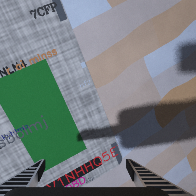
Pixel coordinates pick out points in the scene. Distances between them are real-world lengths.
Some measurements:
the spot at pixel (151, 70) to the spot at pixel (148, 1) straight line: 8.9 centimetres
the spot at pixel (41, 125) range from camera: 20.0 centimetres
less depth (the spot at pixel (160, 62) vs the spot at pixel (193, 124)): The spot at pixel (160, 62)
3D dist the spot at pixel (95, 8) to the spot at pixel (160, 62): 11.5 centimetres
